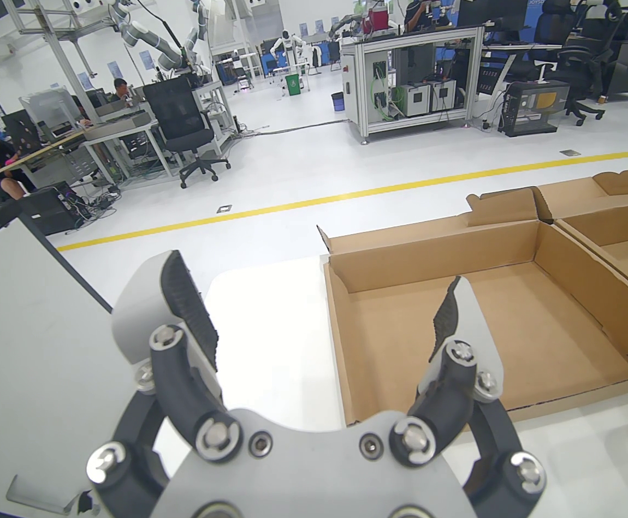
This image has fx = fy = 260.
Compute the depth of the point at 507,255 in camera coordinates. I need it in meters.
about 0.379 m
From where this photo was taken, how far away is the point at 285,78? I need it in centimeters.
about 557.1 cm
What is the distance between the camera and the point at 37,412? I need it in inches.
about 13.6 in
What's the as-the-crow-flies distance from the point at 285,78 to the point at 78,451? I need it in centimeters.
about 667.7 cm
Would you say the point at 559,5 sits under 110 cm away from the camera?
no
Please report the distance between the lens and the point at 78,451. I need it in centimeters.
about 38.9 cm
